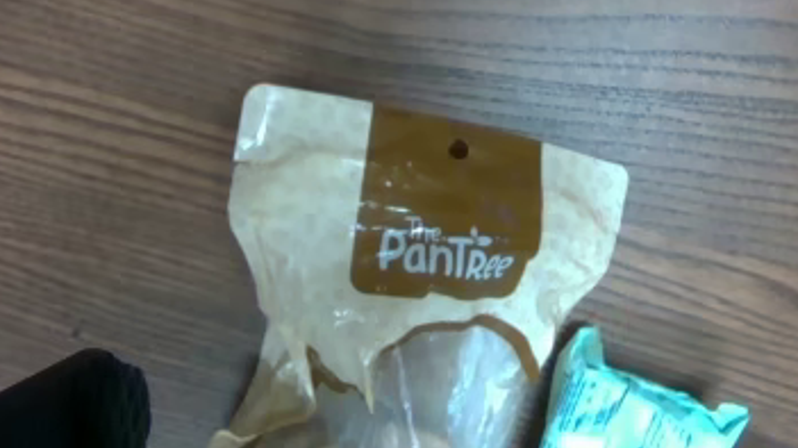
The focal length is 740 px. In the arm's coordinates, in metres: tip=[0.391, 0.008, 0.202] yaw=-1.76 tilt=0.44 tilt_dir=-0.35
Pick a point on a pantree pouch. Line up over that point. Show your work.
Pantree pouch: at (426, 226)
Where the gripper would land: (448, 223)
Error right in the image ≈ -0.008 m
Error up in the image ≈ -0.001 m
Image right, in the arm's axes = (cos(yaw), sin(yaw)) = (cos(-1.76), sin(-1.76)) = (-0.188, -0.982)
Image up, in the arm's axes = (-sin(yaw), cos(yaw)) = (0.982, -0.188)
Move = error right × image right + error up × image up = -0.008 × (-0.188, -0.982) + (-0.001) × (0.982, -0.188) = (0.001, 0.008) m
New position = tip + move = (0.391, 0.008) + (0.001, 0.008) = (0.392, 0.016) m
Distance to move = √(0.001² + 0.008²) = 0.008 m
Lined up before the move (within 0.02 m)? 0.008 < 0.02, so yes
